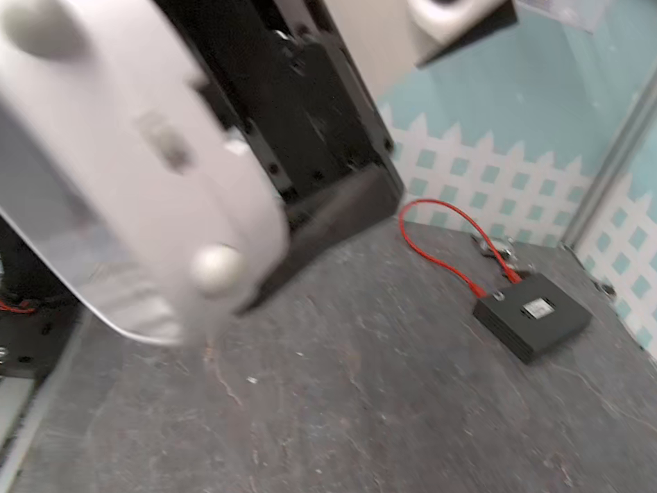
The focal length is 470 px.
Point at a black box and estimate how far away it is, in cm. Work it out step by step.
Position in the image: (532, 313)
Edge pixels: (505, 288), (562, 342)
Size in the image = sqrt((562 - 505)^2 + (342 - 288)^2) = 79 px
Physical size ≈ 10.5 cm
Depth = focal length * physical size / size in the image = 470 * 10.5 / 79 = 62.5 cm
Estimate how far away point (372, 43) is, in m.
0.182
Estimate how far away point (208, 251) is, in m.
0.112
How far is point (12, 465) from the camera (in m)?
0.335
